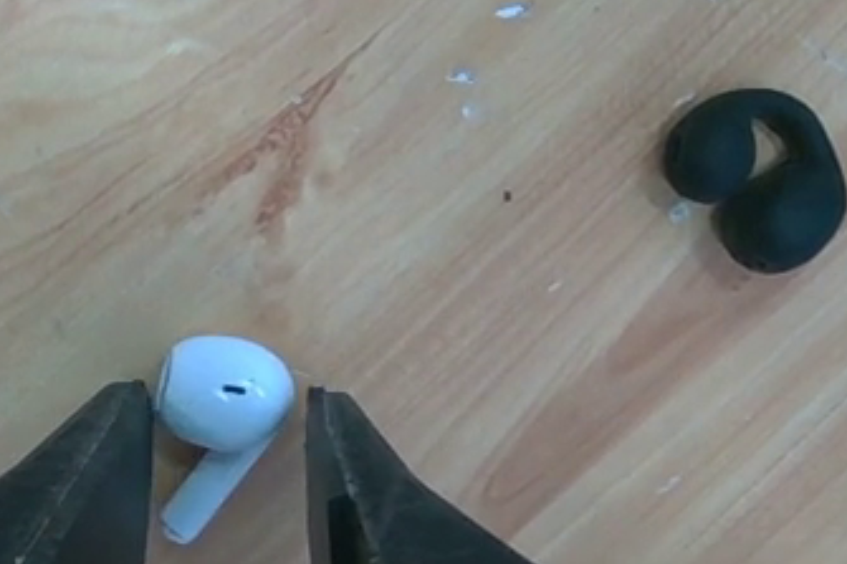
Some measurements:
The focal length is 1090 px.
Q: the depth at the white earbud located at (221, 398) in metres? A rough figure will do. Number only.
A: 0.15
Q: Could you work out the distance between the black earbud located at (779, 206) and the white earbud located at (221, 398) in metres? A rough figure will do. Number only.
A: 0.08
